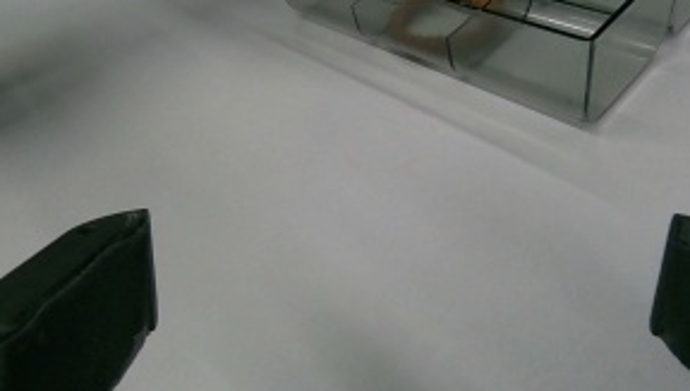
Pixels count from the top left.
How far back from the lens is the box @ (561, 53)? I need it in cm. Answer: 16.8 cm
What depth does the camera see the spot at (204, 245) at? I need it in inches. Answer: 8.3 in
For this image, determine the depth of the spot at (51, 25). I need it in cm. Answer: 39.3 cm
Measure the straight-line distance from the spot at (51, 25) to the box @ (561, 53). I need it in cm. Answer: 38.0 cm
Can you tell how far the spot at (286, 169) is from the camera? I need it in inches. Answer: 8.8 in
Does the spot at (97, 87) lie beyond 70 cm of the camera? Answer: no
